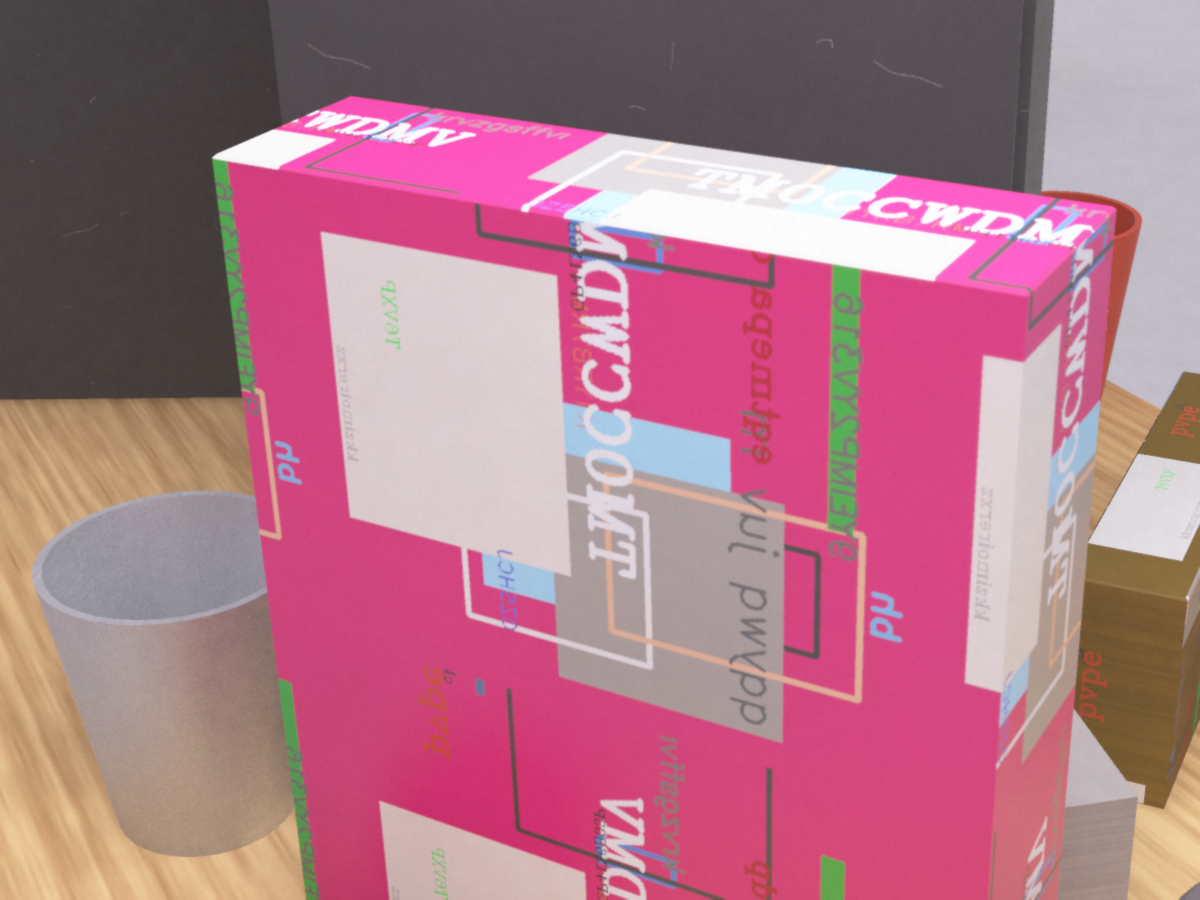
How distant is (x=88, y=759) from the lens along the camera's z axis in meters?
0.719

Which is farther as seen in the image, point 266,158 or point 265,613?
point 265,613

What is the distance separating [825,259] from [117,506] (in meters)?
0.352

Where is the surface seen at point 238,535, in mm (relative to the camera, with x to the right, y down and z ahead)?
(-126, 30, 689)

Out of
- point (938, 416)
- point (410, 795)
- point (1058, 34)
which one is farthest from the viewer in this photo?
point (1058, 34)

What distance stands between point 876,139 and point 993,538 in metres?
0.182

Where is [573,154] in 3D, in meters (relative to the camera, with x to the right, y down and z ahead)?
(-0.006, -0.071, 0.474)

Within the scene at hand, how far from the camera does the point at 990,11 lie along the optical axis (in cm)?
53.7

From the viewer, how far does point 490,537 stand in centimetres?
48.7

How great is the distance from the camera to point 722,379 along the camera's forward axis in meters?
0.432

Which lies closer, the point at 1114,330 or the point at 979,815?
the point at 979,815

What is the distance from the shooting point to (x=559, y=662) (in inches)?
19.37

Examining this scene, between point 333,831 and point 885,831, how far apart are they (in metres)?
0.179

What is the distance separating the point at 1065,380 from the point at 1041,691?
0.259 feet

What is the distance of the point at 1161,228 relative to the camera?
2.990 meters

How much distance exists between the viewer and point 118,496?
2.974 feet

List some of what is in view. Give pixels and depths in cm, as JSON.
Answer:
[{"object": "box", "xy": [1147, 606], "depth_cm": 64.1}]

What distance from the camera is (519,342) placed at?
457 mm
